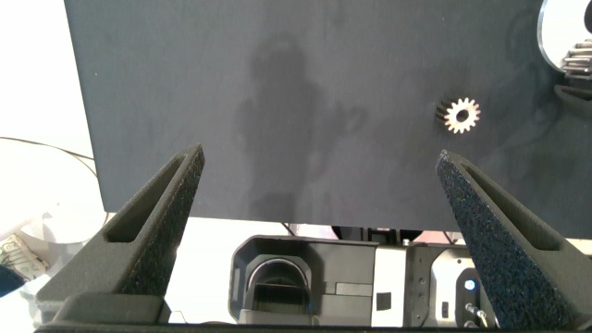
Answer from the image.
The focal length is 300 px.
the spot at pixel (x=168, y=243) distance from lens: 9.0cm.
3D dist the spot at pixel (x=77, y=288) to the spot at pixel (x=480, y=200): 11.2cm.
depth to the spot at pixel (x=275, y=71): 35.1cm.
